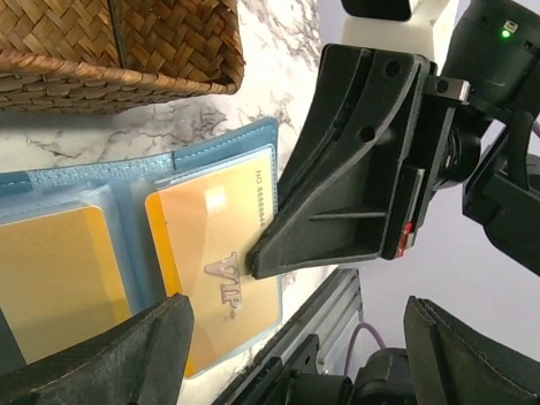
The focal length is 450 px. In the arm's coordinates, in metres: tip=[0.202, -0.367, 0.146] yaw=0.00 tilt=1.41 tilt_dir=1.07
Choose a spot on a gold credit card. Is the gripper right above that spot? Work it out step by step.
Gold credit card: at (206, 220)
Where the gripper would land: (8, 312)
Offset right in the picture ≈ -0.001 m
Offset up in the picture ≈ 0.032 m
Picture right, in the arm's axes = (cos(yaw), sin(yaw)) = (cos(0.00), sin(0.00)) = (1.000, 0.000)
Picture up, in the arm's axes = (-sin(yaw), cos(yaw)) = (0.000, 1.000)
Move = offset right · picture right + offset up · picture up = -0.001 · (1.000, 0.000) + 0.032 · (0.000, 1.000) = (-0.001, 0.032) m
Goal = tip + move = (0.202, -0.367) + (-0.001, 0.032) = (0.201, -0.335) m
Length of the move = √((-0.001)² + 0.032²) = 0.032 m
Lined up (within 0.02 m)? 0.032 ≥ 0.02, so no
